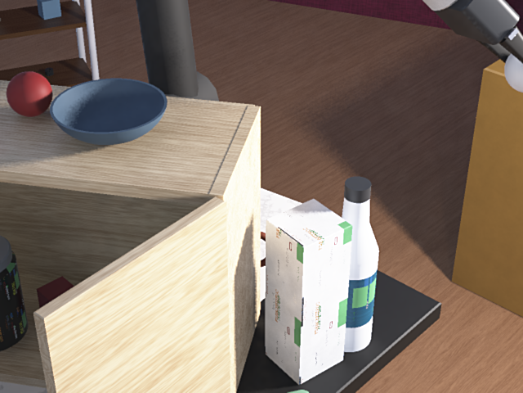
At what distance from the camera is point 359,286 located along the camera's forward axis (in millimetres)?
1093

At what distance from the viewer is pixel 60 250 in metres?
1.22

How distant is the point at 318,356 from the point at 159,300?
30.6 cm

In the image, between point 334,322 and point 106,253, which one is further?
point 106,253

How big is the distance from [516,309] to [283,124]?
1.17 metres

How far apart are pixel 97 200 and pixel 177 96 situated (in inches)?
8.22

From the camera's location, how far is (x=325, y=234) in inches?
39.70

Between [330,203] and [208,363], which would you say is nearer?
[208,363]

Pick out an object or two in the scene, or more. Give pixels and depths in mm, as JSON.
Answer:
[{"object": "bowl", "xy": [109, 110], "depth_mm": 1020}, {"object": "ball", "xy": [29, 94], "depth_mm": 987}]

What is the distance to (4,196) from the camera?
1.19 meters

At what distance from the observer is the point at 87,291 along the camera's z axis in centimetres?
77.2

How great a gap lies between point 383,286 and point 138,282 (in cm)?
51.7

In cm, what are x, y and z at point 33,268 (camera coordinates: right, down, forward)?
(-30.7, 9.7, 124.5)

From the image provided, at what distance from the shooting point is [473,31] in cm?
105.2

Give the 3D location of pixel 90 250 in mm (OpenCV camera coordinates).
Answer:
(-224, 71, 1209)

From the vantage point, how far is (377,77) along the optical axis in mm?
3550

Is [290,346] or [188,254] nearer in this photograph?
[188,254]

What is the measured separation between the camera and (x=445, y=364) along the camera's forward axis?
88.87 inches
